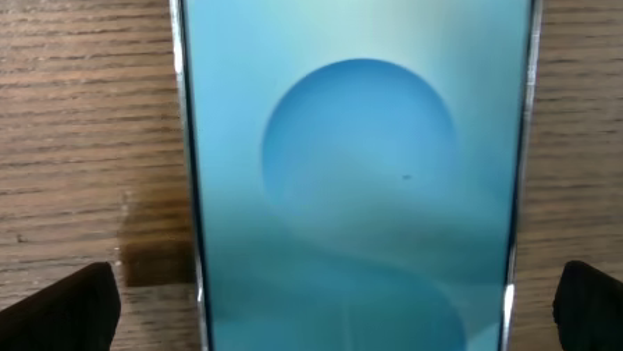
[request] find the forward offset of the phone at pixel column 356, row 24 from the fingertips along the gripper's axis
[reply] around 1.6 centimeters
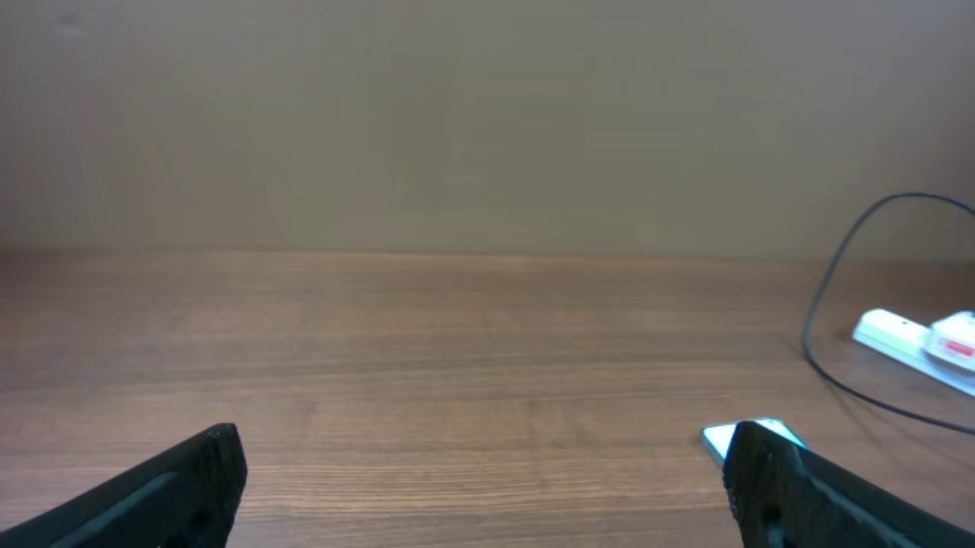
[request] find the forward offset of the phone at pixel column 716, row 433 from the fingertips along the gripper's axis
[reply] around 20.8 centimeters
